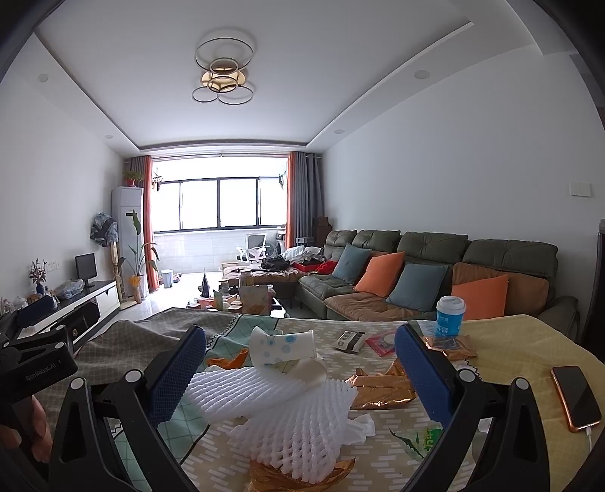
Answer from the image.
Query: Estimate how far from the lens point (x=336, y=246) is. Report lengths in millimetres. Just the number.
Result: 2901
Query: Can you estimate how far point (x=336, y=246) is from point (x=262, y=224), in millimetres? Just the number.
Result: 2607
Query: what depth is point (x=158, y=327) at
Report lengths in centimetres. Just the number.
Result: 40.5
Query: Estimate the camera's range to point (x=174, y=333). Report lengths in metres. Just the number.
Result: 0.374
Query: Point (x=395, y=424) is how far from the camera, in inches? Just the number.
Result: 7.3
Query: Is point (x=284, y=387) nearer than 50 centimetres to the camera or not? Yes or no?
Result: Yes
